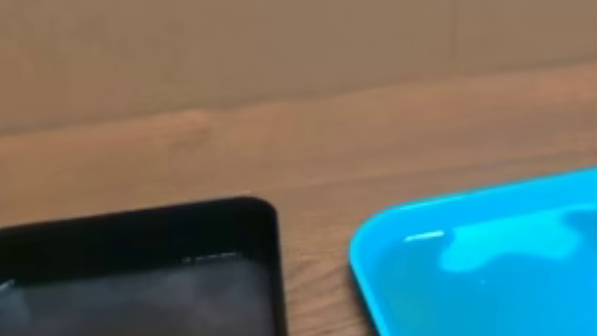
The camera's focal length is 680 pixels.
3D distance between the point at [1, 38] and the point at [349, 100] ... 31.6 centimeters
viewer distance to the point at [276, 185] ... 48.3 centimeters
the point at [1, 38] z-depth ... 59.3 centimeters
